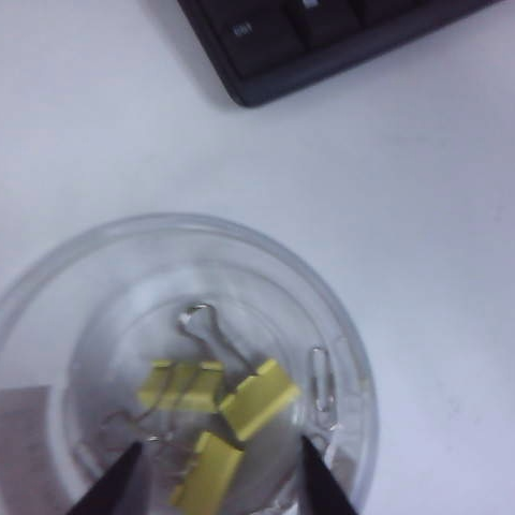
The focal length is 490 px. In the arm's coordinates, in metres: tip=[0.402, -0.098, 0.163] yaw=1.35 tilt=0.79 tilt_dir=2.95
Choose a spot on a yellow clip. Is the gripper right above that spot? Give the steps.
Yellow clip: pixel (215, 461)
Going straight down, the gripper lands at: (247, 432)
Error right in the image: about -0.010 m
Error up in the image: about -0.009 m
Image right, in the arm's axes = (cos(yaw), sin(yaw)) = (cos(1.35), sin(1.35)) = (0.219, 0.976)
Image up, in the arm's axes = (-sin(yaw), cos(yaw)) = (-0.976, 0.219)
Move = error right * image right + error up * image up = -0.010 * (0.219, 0.976) + (-0.009) * (-0.976, 0.219) = (0.007, -0.012) m
New position = tip + move = (0.402, -0.098) + (0.007, -0.012) = (0.409, -0.110) m
Distance to move = sqrt(0.007^2 + (-0.012)^2) = 0.014 m
Lined up (within 0.02 m)? 0.014 < 0.02, so yes
